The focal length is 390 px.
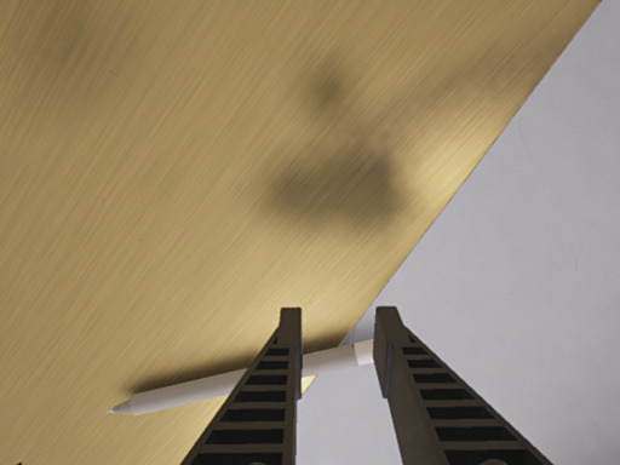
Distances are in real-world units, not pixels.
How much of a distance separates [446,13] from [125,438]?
0.841ft

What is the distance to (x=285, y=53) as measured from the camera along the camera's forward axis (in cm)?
14.8

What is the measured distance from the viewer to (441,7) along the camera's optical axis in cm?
14.1

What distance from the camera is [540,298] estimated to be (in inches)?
6.89

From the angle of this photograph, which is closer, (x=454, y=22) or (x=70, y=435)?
(x=454, y=22)

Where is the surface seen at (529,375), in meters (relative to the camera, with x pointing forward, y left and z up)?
(0.189, -0.106, -0.069)

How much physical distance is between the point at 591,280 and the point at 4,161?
0.259 m

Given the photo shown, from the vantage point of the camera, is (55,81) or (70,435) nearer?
(55,81)

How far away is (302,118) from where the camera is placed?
15.5cm

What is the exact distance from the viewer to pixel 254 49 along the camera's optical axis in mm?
148

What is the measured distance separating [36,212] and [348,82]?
147 millimetres

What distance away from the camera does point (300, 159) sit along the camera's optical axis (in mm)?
161

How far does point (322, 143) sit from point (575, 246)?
0.382 ft

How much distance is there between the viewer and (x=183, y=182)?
166 millimetres

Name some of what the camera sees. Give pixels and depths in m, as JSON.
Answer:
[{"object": "pen", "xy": [230, 378], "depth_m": 0.188}]

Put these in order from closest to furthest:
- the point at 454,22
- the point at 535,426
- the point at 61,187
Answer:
1. the point at 454,22
2. the point at 61,187
3. the point at 535,426

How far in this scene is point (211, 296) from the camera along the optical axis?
18.4cm

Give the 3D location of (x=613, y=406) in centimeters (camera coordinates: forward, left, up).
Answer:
(19.2, -15.0, -8.6)
